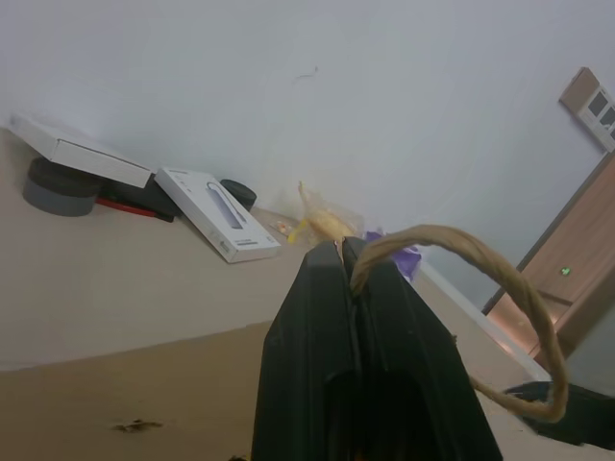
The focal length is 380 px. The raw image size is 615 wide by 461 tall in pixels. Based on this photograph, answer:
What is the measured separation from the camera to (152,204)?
0.469 meters

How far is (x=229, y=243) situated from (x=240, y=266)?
3.4 centimetres

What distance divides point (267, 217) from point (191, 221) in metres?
0.180

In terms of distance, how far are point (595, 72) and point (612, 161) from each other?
332mm

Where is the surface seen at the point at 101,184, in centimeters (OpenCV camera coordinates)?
(-22.8, -5.3, 41.6)

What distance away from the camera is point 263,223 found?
2.088 feet

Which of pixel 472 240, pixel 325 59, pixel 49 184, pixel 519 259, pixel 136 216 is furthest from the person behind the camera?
pixel 519 259

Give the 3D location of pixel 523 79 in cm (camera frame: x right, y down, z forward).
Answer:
(47.6, -34.0, 82.2)

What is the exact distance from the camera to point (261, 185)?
67.2 cm

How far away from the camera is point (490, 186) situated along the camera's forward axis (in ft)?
3.067

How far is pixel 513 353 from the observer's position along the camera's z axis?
70.7cm

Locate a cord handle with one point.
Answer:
[524, 291]

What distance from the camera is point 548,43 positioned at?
2.653ft

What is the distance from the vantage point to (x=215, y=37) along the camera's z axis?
519mm

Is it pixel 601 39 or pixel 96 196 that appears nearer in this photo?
pixel 96 196

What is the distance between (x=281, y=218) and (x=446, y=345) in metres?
0.635

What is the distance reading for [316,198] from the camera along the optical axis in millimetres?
664

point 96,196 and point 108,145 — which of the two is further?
point 108,145
